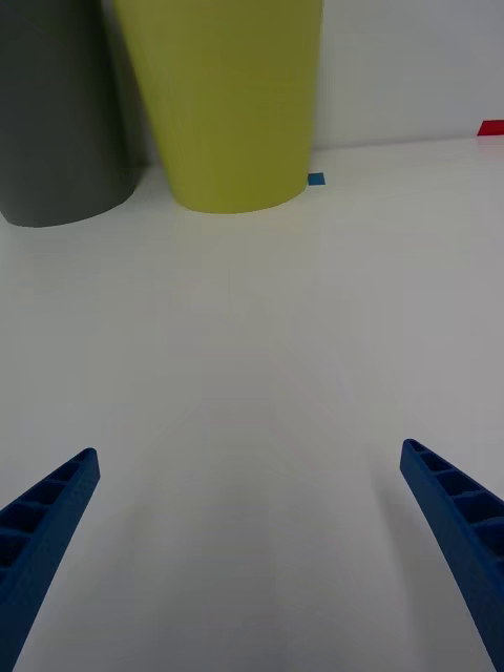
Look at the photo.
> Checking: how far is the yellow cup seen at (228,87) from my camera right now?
34.6 centimetres
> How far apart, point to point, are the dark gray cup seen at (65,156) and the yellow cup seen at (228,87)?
17.6 centimetres
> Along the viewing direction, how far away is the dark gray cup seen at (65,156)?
40.2 centimetres
